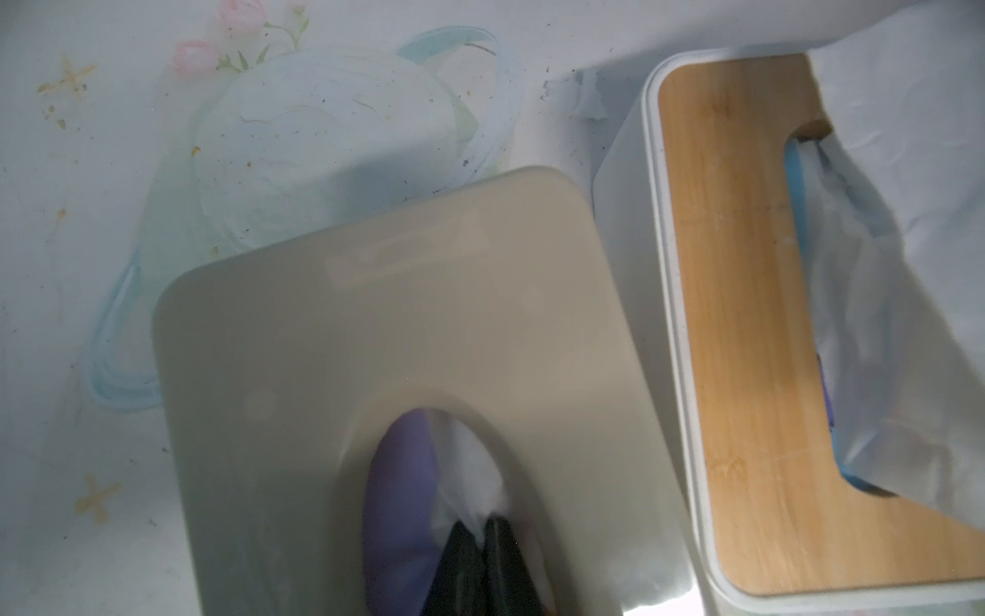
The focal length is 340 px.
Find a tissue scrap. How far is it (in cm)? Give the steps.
Location: (572, 95)
Endpoints: (551, 104), (599, 93)
Span in the image = √((599 − 551)² + (104 − 93)²) = 49 px
Actual span ≈ 2.7 cm
Depth = focal length × actual span / span in the image = 340 × 2.7 / 49 = 18.7 cm
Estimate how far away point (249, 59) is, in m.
0.195
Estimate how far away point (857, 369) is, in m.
0.108
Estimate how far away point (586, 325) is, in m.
0.090
